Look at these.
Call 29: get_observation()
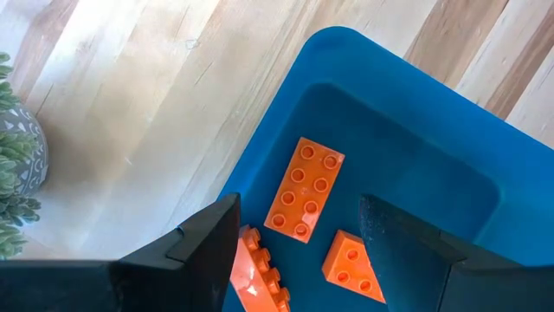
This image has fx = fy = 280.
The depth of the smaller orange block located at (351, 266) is 18.5cm.
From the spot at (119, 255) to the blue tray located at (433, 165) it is 24.2cm.
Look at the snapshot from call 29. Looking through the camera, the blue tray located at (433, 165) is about 20.3cm away.
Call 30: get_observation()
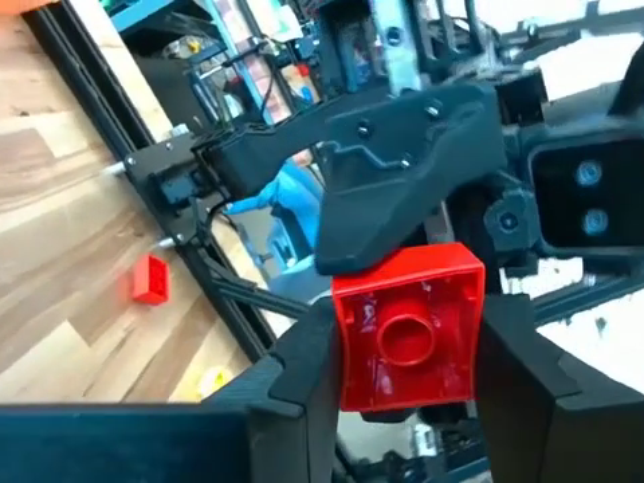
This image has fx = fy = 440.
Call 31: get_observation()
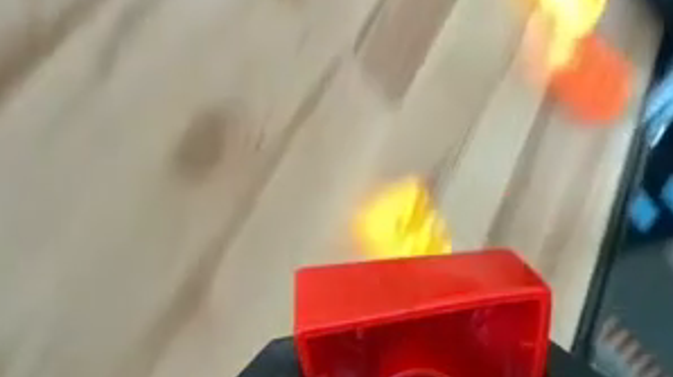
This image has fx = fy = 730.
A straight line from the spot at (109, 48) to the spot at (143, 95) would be 2.1cm long.
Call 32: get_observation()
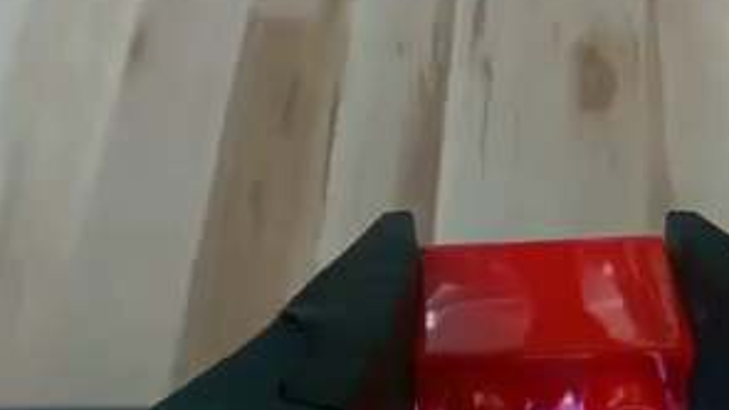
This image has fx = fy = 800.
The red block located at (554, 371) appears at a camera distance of 8.9cm.
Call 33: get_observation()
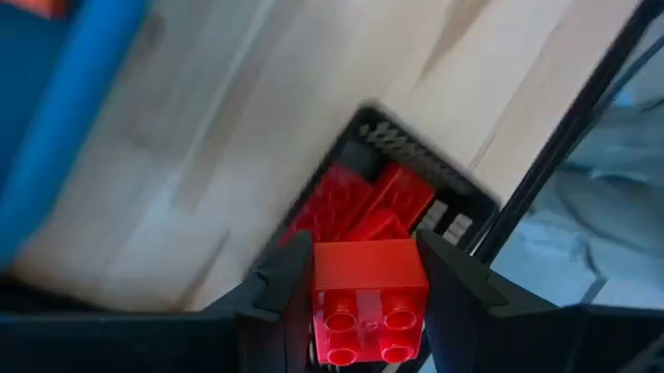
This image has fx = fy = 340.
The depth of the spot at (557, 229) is 29.1cm.
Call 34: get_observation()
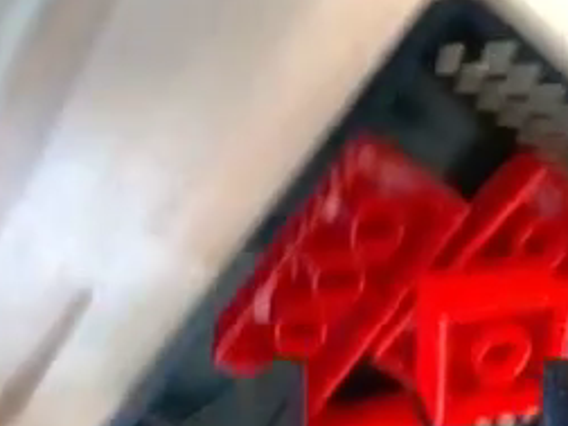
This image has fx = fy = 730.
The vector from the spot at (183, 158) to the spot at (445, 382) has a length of 8.4cm.
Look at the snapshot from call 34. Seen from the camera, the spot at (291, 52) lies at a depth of 17.8cm.
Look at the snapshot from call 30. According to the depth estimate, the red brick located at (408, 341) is 9.6cm from the camera.
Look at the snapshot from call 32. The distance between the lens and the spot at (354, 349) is 7.2cm.
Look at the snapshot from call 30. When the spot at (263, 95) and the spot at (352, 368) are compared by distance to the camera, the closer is the spot at (352, 368).
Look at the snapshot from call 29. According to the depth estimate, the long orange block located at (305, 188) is 18.3cm from the camera.
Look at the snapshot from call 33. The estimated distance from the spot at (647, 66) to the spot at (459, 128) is 16.3cm.
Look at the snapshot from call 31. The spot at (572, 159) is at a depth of 48.0cm.
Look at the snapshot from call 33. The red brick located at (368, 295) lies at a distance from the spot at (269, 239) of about 15.3cm.
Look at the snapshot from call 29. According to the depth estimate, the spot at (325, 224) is 20.6cm from the camera.
